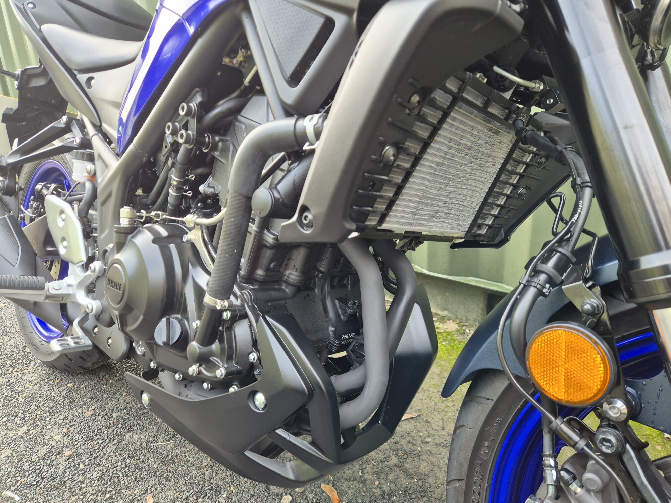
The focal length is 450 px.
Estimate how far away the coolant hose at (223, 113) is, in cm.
68.1
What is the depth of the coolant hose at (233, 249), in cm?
49.5
